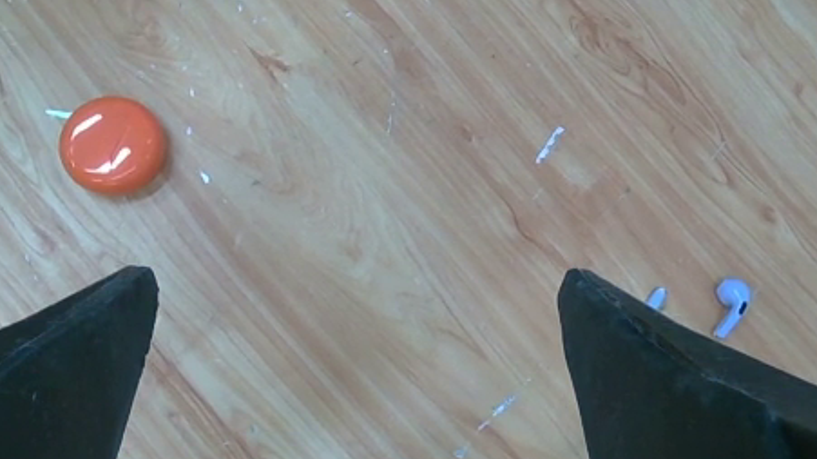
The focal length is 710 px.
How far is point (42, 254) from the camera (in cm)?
34.2
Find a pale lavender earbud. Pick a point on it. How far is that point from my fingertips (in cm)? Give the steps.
Where the fingertips would meet: at (355, 288), depth ≈ 14.9 cm
Pale lavender earbud: at (736, 294), depth ≈ 37.7 cm
Ahead = object depth - fingertip depth = 37.7 - 14.9 = 22.8 cm
Right of the fingertips ≈ 19.5 cm
Down from the fingertips ≈ 3.4 cm
Straight-line distance = √(ahead² + right² + down²) = √(22.8² + 19.5² + 3.4²) = 30.2 cm
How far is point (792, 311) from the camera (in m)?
0.393
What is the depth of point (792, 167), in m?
0.412
